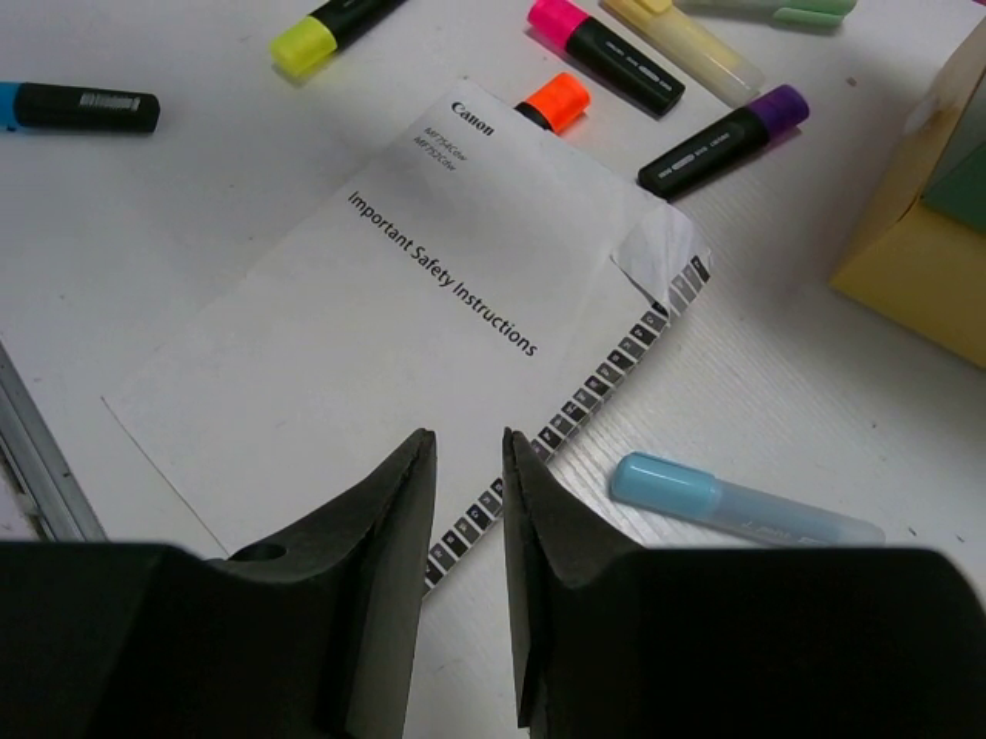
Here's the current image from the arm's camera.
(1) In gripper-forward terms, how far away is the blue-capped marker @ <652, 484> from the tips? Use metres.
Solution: Around 0.052 metres
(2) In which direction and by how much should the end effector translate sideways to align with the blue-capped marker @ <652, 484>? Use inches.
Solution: Right by 3.0 inches
